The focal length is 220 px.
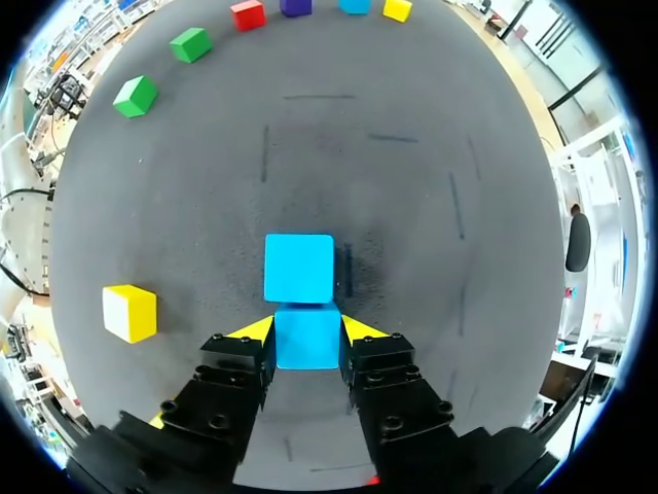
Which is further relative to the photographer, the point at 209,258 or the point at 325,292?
the point at 209,258

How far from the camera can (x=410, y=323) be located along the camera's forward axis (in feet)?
0.387

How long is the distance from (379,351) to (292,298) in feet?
0.138

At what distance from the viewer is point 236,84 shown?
0.133m

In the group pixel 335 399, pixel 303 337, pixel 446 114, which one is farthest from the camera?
pixel 446 114

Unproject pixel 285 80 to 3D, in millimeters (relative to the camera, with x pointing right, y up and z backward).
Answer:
(-23, 123, -134)

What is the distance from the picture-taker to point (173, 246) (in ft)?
0.395

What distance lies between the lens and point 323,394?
112 mm

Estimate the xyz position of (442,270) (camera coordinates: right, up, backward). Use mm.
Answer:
(81, -19, -121)

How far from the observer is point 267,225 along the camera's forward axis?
4.83 inches

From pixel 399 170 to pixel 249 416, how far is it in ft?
0.479

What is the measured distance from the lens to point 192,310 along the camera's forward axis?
11.7 cm

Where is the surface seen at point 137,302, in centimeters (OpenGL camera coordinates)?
(-11.0, -3.8, -9.7)

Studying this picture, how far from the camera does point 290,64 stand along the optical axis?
136mm

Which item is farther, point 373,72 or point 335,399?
point 373,72

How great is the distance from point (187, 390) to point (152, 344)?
0.338ft

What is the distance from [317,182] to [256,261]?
0.058 meters

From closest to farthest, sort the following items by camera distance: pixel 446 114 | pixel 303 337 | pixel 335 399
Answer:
1. pixel 303 337
2. pixel 335 399
3. pixel 446 114

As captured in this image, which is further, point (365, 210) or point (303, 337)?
point (365, 210)

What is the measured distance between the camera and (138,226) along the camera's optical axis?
0.121m

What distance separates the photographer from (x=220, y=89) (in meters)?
0.133

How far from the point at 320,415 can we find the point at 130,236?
7.38 inches

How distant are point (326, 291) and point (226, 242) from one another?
0.068m
